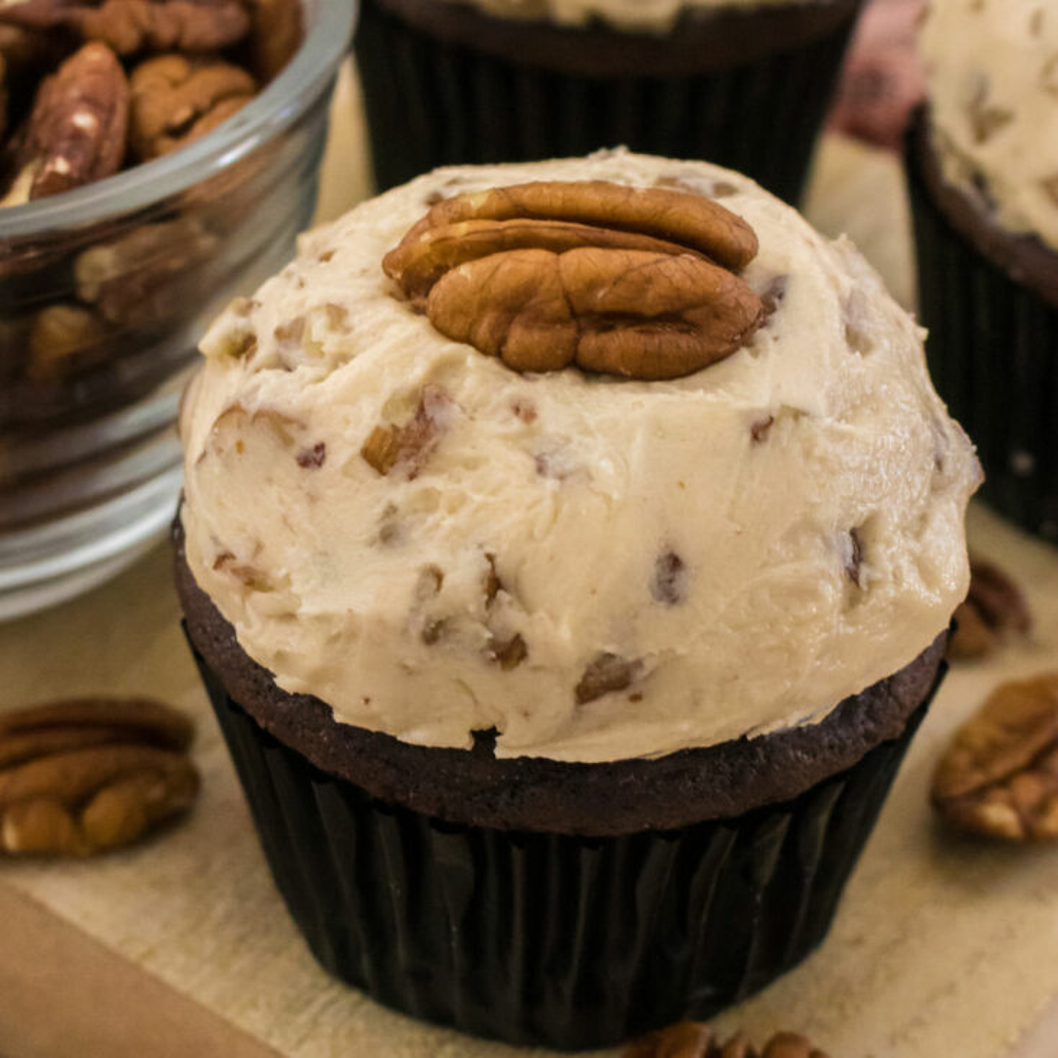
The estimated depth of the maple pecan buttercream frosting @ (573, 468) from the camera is 0.19 m.
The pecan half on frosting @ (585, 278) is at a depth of 0.19 m.
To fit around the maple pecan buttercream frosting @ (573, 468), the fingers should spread 0.07 m.
